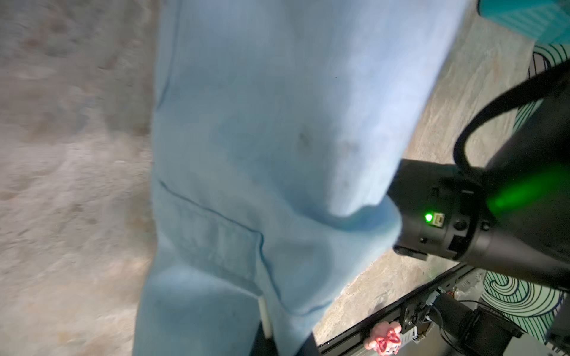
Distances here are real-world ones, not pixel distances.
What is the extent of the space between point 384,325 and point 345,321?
0.081 meters

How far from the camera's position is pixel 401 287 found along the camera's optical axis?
0.390 meters

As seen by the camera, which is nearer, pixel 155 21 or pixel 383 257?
pixel 155 21

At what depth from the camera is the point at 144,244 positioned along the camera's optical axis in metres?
0.173

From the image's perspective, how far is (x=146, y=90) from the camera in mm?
151

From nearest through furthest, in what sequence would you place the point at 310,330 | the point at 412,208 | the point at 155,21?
the point at 310,330, the point at 412,208, the point at 155,21

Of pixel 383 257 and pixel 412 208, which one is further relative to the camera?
pixel 383 257

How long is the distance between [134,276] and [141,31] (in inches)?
7.28

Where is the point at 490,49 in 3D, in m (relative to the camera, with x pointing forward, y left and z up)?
(0.353, -0.372, 0.220)

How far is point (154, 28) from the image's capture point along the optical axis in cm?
14.6

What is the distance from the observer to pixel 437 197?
4.65 inches

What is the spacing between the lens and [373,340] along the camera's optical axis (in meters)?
0.336

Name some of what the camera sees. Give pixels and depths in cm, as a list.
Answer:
- green lamp (428, 217): 11.5 cm

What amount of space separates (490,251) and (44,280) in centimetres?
28.8

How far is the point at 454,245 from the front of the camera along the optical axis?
4.29 inches

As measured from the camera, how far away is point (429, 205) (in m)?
0.118

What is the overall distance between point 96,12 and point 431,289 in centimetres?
63.0

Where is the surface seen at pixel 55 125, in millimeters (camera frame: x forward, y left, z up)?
(134, 152, 36)
